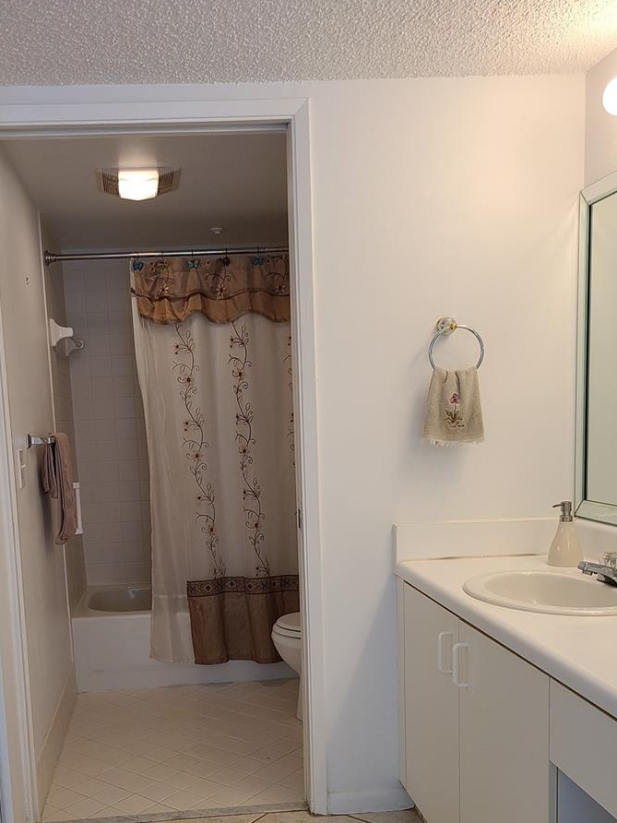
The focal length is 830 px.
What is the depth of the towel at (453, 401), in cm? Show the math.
Edge pixels: (453, 369), (453, 443)
True size ≈ 20.8 cm
Size in the image = 443 - 369 = 74 px
Distance = focal length * true size / size in the image = 830 * 20.8 / 74 = 233.3 cm
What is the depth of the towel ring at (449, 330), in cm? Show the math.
Edge pixels: (428, 346), (485, 346)
True size ≈ 16.1 cm
Size in the image = 485 - 428 = 57 px
Distance = focal length * true size / size in the image = 830 * 16.1 / 57 = 234.4 cm
